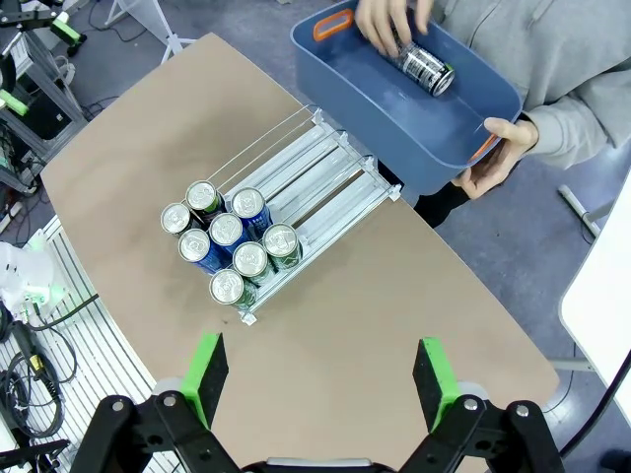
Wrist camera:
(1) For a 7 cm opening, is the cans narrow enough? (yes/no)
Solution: Yes.
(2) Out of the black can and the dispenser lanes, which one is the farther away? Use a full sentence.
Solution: Of the two, the black can and the dispenser lanes, the farther is the dispenser lanes.
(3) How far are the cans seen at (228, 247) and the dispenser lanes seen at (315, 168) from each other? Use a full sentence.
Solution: Between the cans and the dispenser lanes, the distance is 27 cm.
